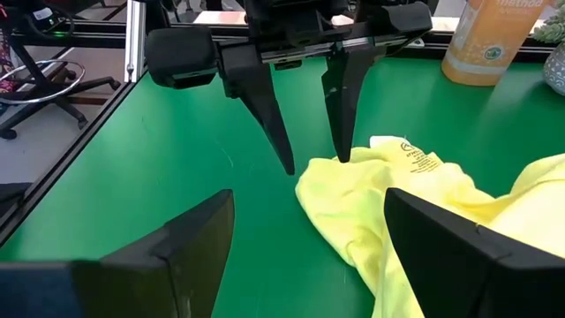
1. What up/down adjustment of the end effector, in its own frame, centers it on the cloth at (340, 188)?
down: 59mm
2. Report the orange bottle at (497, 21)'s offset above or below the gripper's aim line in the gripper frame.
up: 89mm
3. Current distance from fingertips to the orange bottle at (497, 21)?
approx. 395mm
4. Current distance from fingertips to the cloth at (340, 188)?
approx. 150mm
